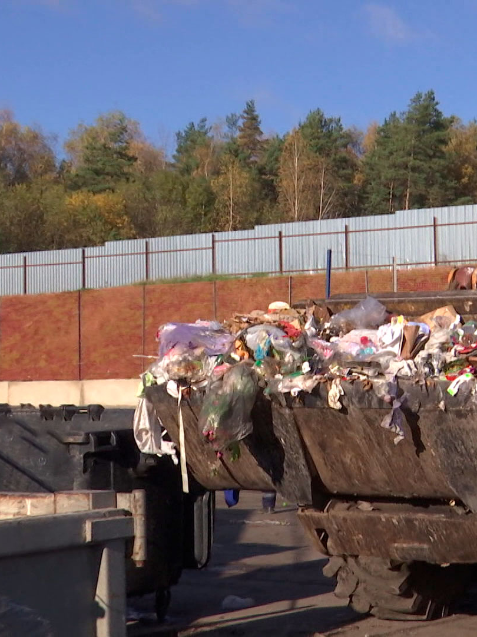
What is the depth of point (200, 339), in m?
5.68
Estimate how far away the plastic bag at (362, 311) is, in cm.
577.0
